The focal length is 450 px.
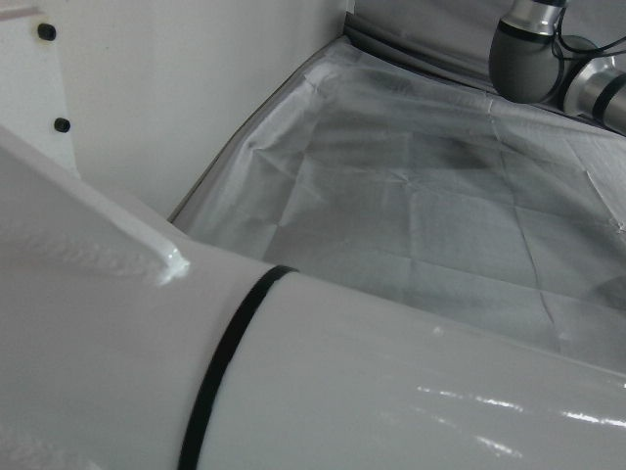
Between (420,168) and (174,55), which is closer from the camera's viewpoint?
(174,55)

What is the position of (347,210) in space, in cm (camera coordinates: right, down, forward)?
(4.9, -3.7, 67.4)

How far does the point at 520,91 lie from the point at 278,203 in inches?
18.94

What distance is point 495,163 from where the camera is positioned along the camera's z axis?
87.9 centimetres

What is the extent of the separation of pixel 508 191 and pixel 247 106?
47.5cm

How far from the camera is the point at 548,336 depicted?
0.557m

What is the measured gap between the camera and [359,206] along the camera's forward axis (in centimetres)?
68.8

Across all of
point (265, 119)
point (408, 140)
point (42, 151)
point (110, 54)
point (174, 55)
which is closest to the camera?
point (42, 151)

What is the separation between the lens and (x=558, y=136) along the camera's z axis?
3.399 ft

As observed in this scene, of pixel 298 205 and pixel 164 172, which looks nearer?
pixel 164 172

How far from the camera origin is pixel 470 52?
1.210 m

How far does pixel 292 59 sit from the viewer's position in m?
0.871

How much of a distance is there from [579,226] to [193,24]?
0.671 meters

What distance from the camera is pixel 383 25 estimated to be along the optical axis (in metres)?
1.240

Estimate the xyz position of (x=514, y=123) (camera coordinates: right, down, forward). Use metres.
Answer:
(0.464, -0.258, 1.050)

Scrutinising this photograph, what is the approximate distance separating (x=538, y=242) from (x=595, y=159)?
41.3cm

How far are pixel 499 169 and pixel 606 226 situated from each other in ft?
0.673

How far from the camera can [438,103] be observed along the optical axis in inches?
41.83

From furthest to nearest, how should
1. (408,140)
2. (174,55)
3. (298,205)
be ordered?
1. (408,140)
2. (298,205)
3. (174,55)

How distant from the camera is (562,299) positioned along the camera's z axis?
61.1 cm

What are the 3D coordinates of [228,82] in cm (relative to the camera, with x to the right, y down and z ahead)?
(-11.5, -20.3, 60.3)

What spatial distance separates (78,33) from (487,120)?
92.5cm

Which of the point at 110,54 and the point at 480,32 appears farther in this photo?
the point at 480,32
